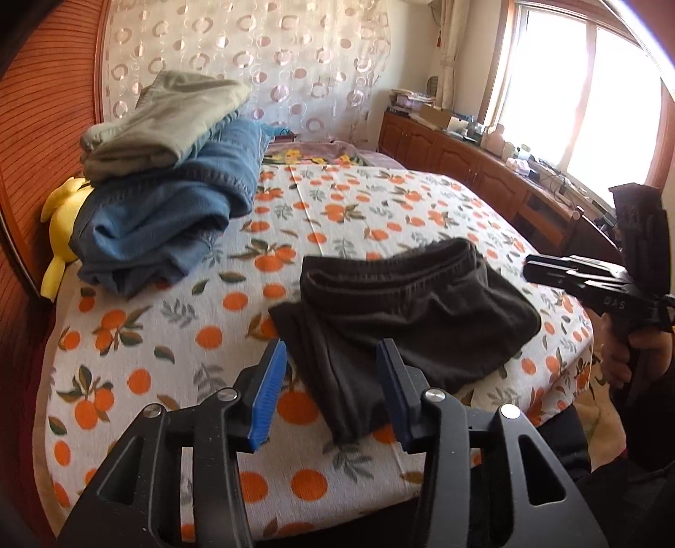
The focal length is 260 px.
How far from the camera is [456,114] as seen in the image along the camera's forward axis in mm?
1577

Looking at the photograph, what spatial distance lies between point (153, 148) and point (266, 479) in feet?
0.753

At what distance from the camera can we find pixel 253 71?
4.528ft

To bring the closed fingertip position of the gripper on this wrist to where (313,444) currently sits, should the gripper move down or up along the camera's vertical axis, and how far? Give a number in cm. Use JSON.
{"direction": "down", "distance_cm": 6.5}

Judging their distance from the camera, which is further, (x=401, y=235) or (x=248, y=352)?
(x=401, y=235)

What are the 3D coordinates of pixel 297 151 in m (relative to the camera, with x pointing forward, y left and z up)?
(1.235, 0.185, 0.684)

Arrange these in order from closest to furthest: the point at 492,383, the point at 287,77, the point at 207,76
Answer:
1. the point at 492,383
2. the point at 207,76
3. the point at 287,77

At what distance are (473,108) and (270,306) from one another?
2.293 m

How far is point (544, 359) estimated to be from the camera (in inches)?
8.08

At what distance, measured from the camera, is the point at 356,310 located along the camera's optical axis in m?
0.183

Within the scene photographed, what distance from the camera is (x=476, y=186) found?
138.2 cm

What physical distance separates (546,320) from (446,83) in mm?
2257

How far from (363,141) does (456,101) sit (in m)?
0.944

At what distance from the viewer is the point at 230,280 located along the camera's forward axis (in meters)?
0.223

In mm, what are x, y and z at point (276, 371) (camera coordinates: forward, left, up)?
(99, 23, -35)

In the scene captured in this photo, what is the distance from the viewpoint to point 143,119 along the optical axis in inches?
6.05

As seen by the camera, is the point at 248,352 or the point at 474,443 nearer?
the point at 474,443

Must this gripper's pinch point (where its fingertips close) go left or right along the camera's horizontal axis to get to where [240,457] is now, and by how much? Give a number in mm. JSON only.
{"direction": "left", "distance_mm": 55}

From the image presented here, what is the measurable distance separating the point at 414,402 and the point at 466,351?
128 mm

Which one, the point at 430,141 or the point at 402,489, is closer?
the point at 402,489

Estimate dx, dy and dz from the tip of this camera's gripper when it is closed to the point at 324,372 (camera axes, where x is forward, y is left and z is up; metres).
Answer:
(0.031, 0.005, -0.023)

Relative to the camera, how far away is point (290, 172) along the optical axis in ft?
1.351

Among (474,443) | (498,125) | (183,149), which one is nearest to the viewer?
(474,443)

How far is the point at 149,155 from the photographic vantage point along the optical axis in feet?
0.451

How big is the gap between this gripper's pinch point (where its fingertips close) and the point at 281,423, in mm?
65

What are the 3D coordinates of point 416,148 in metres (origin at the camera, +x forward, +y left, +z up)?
(1.772, -0.651, 1.053)

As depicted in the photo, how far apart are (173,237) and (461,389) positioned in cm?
26.3
